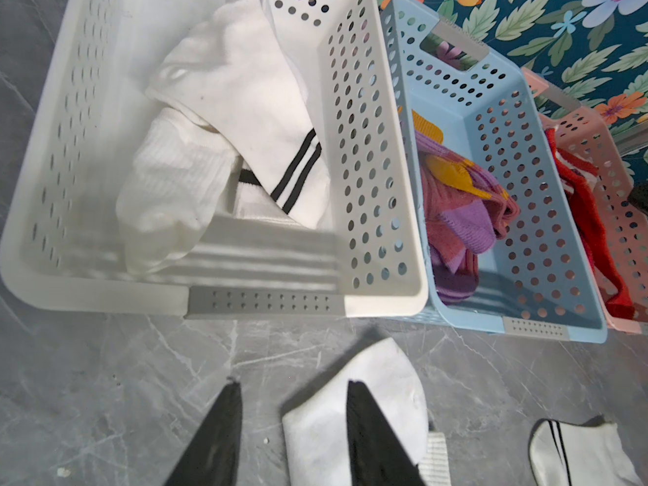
How far must the arm move sideways so the gripper is aligned with the white perforated plastic basket at pixel (99, 297)?
A) 7.5 cm right
B) 7.5 cm left
Answer:
B
Give the up/down error between the gripper's forward axis and the white perforated plastic basket at pixel (99, 297), measured in the wrist camera view.
Answer:
0.6 cm up.
Ignoring left-right and up-down, how far ahead of the fingers along the tool axis is the white perforated plastic basket at pixel (99, 297)?
A) 3.4 cm
B) 6.6 cm
C) 12.7 cm
D) 1.8 cm
Answer:
A
